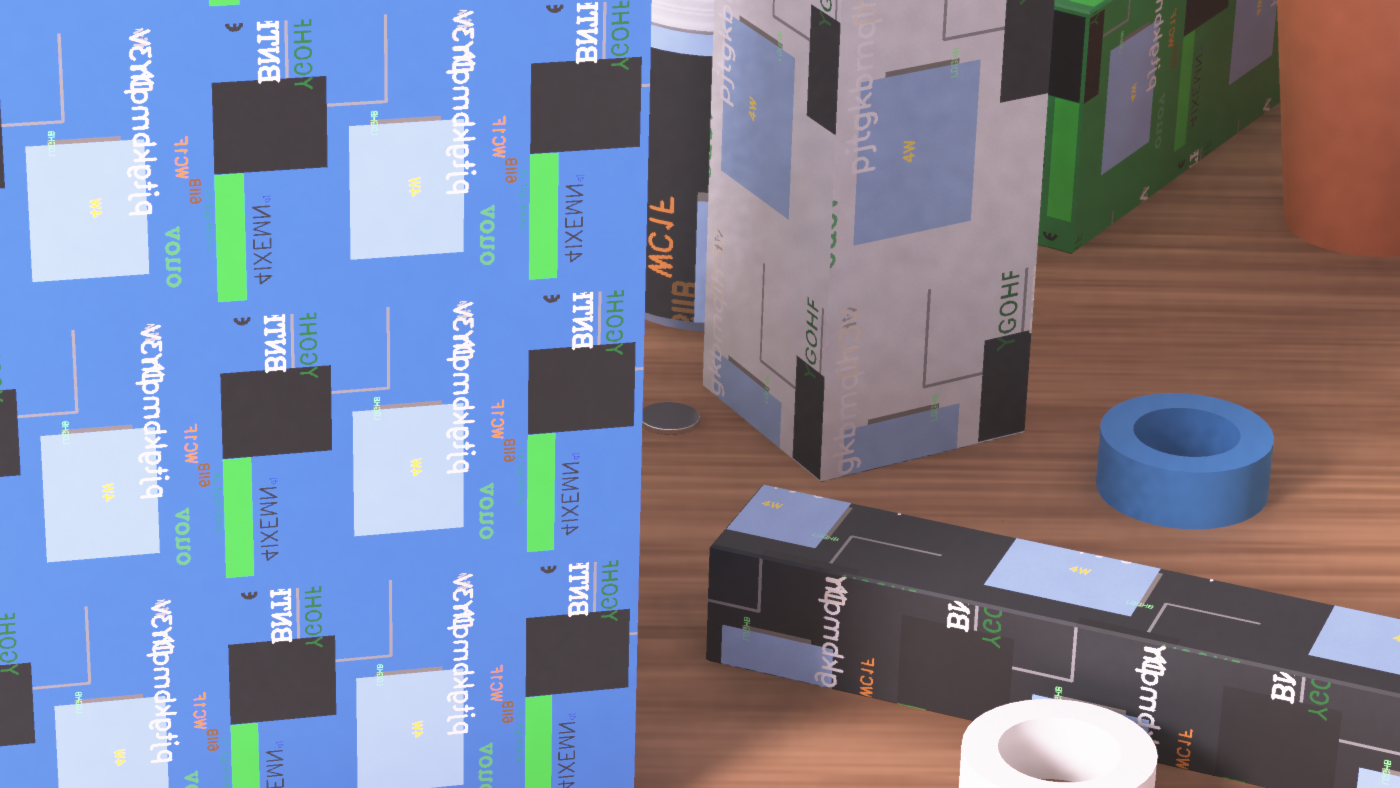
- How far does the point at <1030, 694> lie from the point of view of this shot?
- 1.09 meters
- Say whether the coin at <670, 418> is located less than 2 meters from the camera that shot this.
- yep
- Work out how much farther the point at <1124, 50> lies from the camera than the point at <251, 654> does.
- 0.36 meters
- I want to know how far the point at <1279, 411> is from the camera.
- 1.27 meters
